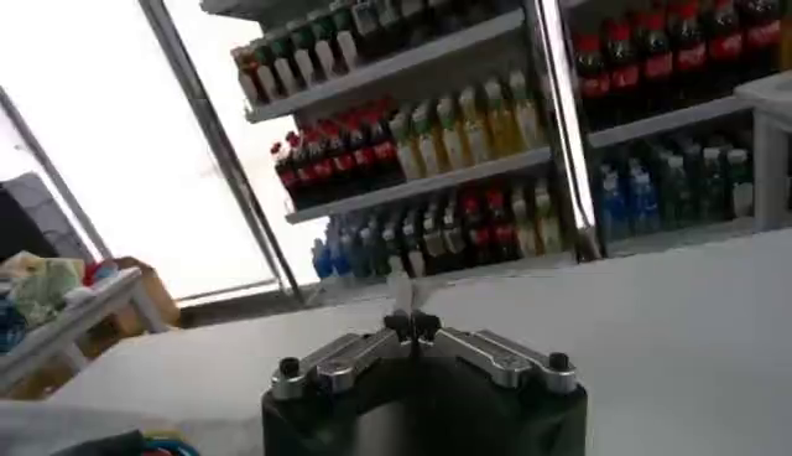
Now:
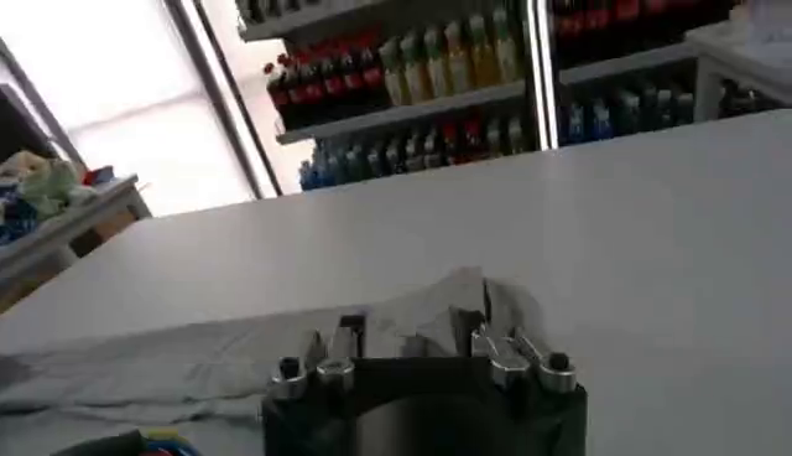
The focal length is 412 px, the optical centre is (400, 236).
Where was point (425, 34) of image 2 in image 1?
[437, 104]
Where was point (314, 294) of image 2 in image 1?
out of view
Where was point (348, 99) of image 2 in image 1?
[359, 175]
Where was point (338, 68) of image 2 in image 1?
[347, 144]
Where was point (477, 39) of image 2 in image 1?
[493, 106]
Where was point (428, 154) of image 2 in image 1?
[448, 229]
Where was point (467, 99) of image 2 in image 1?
[487, 169]
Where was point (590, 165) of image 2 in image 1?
[672, 290]
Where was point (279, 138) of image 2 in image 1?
[288, 217]
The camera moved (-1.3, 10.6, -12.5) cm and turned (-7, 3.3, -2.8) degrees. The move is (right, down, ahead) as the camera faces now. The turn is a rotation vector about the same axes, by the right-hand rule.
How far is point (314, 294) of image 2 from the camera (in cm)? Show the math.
Same point in image 1: out of view, so can't triangulate
Estimated depth ≈ 44.5 cm
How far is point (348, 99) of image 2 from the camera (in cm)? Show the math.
Same point in image 1: (359, 175)
Lens distortion: small
Without the rotation = (359, 175) rotated by (7, -3.3, 2.8) degrees = (338, 119)
Parallax in y = 119 - 99 = 20 px
Pixels from centre = 119 - 236 = -117 px
Depth = (focal length · move down - pixels from centre · move ahead) / parallax = (412 · 10.6 - (-117) · (-12.5)) / 20 = (4367.2 - 1462.5) / 20 = 2904.7 / 20 = 145.2 cm
